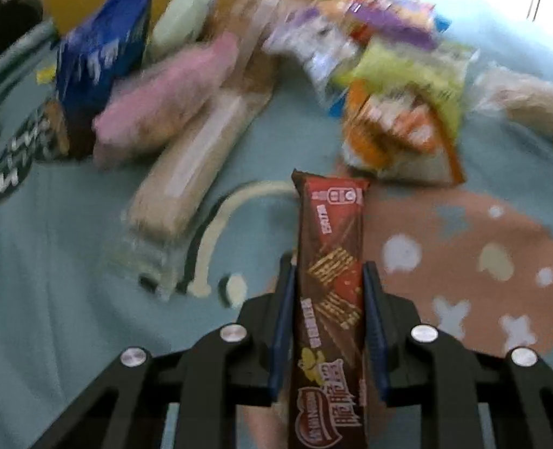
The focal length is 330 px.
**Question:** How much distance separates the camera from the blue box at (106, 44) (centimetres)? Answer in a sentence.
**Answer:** By my estimate, the blue box at (106, 44) is 14.2 centimetres from the camera.

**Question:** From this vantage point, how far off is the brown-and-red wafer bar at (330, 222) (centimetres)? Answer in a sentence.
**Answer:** The distance from the camera to the brown-and-red wafer bar at (330, 222) is 12.5 centimetres.

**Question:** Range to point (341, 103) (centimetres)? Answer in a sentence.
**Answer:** The depth of point (341, 103) is 18.5 centimetres.

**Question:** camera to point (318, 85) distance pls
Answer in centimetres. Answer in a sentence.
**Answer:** From where the picture was taken, point (318, 85) is about 18.0 centimetres away.

